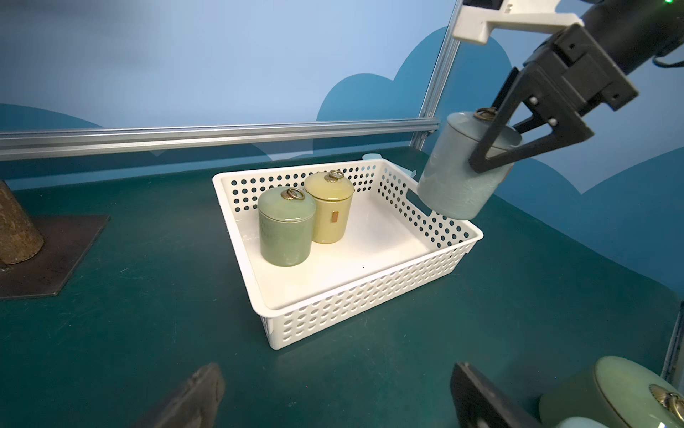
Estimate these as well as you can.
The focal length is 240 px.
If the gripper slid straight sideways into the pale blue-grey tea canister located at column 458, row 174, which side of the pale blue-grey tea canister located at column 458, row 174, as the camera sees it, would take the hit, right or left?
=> left
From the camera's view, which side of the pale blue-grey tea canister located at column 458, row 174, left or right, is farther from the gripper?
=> right
